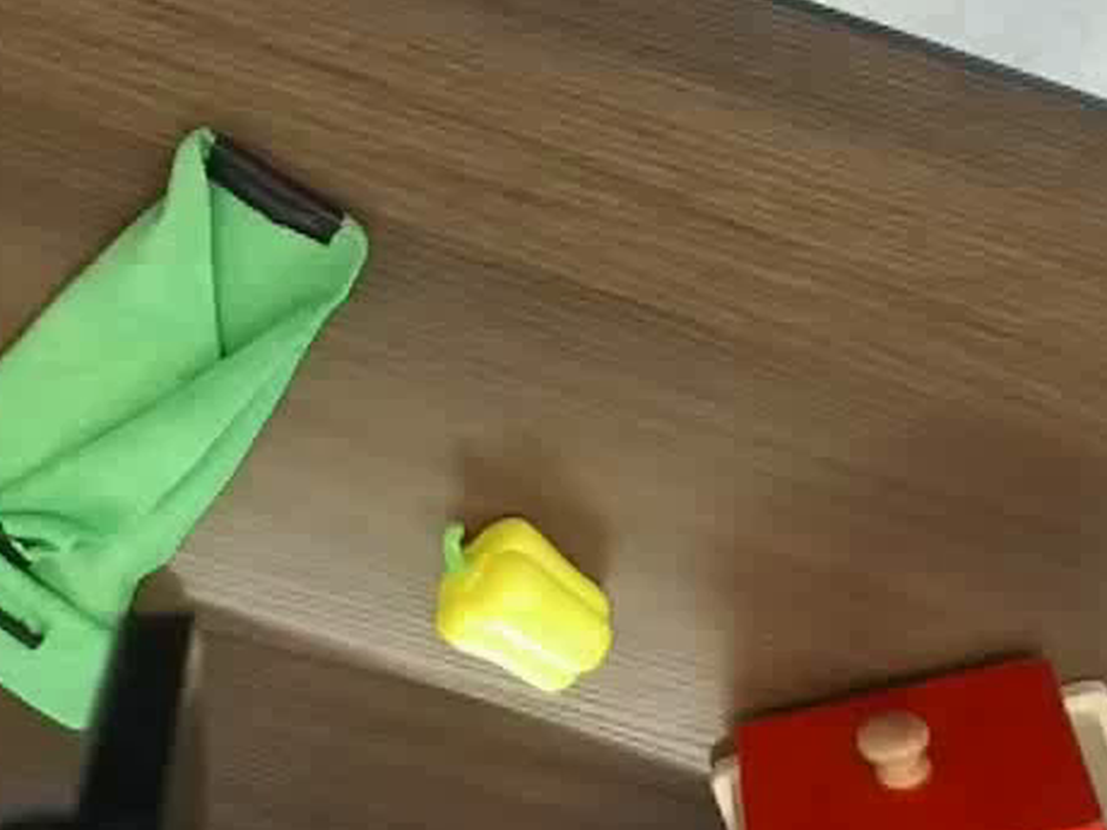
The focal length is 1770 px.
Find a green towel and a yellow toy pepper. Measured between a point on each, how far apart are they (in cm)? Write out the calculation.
Green towel: at (99, 405), depth ≈ 62.5 cm
Yellow toy pepper: at (523, 609), depth ≈ 62.4 cm
Difference across the image ≈ 16.6 cm
Depth difference = 62.5 − 62.4 = 0.1 cm
Total distance = √(difference across the image² + depth difference²) = √(16.6² + 0.1²) = 16.6 cm
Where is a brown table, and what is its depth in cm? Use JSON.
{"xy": [677, 188], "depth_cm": 56.6}
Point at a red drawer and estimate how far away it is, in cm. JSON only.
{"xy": [918, 775], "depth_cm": 62.1}
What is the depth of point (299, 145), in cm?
57.4
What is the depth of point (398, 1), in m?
0.55
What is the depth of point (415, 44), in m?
0.55
